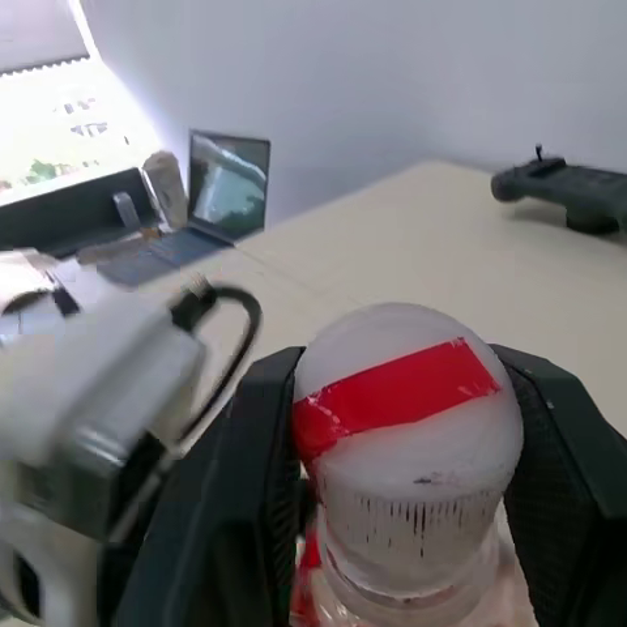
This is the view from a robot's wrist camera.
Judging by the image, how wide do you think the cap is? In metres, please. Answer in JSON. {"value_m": 0.032}
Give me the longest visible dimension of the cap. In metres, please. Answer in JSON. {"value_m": 0.048}
